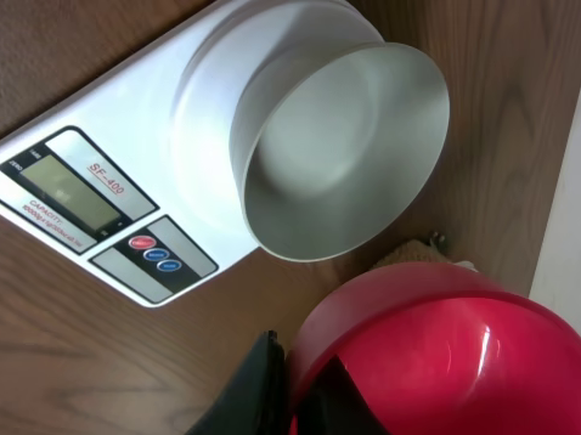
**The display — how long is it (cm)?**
~4.9 cm

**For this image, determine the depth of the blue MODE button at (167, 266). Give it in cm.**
~26.3 cm

